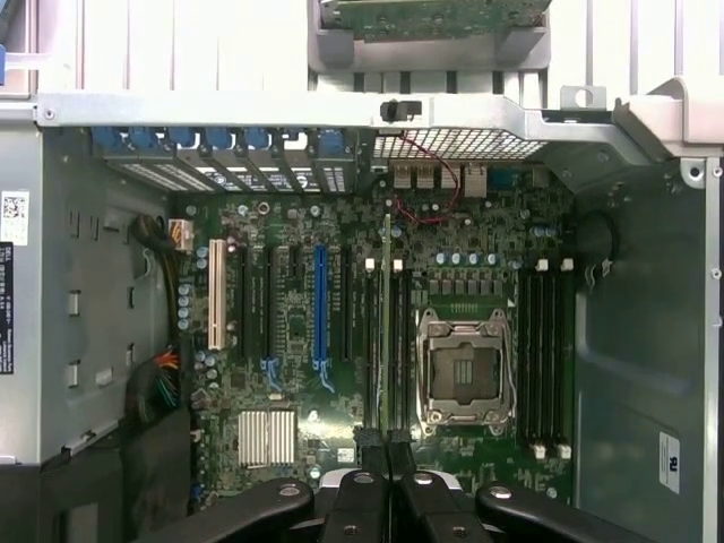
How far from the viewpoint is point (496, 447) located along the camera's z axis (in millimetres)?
363

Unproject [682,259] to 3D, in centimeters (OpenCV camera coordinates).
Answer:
(17.0, -0.9, 23.3)

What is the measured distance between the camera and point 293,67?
0.38 metres

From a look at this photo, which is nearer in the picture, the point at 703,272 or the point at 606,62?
the point at 703,272

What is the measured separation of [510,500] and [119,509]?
239 millimetres

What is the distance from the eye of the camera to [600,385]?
1.084 ft

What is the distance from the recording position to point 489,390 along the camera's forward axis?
361 millimetres

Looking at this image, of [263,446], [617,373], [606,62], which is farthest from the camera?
[606,62]

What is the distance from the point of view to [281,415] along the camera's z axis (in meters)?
0.35

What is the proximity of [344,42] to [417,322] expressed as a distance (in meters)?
0.23

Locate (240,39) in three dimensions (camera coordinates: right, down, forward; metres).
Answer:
(-0.103, -0.203, 0.377)

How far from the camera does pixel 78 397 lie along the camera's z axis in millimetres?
244

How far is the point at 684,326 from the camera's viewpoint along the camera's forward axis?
9.15 inches

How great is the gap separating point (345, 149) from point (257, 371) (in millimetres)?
199

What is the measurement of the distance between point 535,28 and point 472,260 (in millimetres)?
185

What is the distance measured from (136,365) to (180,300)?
63mm

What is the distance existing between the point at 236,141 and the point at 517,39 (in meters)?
0.24

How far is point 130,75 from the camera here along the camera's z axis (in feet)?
1.23

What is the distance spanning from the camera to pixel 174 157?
0.837ft

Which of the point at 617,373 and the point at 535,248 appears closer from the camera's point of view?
the point at 617,373

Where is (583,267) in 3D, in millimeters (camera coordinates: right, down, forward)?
(177, -7, 354)

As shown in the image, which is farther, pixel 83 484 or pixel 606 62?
pixel 606 62

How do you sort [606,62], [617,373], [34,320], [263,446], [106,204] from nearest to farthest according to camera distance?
[34,320]
[106,204]
[617,373]
[263,446]
[606,62]
